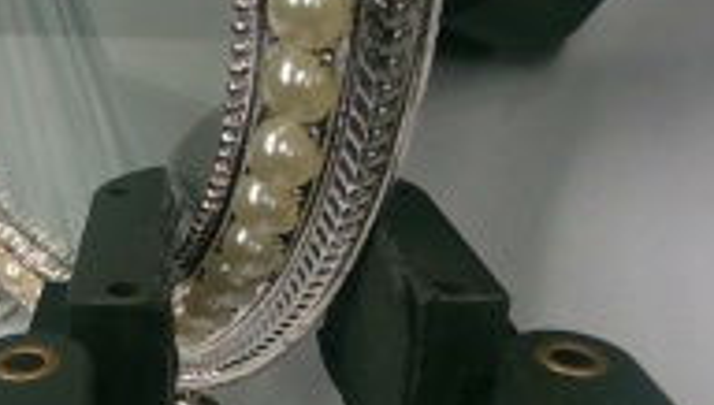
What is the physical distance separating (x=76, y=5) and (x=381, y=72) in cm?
5.1

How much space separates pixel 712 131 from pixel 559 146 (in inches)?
0.97

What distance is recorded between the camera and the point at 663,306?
0.455 feet

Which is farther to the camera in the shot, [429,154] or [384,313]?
[429,154]

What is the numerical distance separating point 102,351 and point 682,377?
0.305 feet

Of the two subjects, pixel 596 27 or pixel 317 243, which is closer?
pixel 317 243

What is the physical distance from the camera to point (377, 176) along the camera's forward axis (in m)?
0.09

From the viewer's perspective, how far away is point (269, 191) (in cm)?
8.9

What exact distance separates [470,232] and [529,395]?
0.265ft

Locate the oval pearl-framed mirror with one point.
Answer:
[161, 53]

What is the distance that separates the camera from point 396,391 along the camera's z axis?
0.275 ft

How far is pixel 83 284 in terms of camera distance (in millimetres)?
78

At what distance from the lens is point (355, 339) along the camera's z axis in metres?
0.10

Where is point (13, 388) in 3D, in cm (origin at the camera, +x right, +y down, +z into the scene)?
(-3.0, 1.6, 6.6)

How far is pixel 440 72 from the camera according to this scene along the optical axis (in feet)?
0.58

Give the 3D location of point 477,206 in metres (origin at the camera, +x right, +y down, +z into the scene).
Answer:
(0.021, 0.001, 0.155)

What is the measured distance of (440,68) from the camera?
0.18 metres
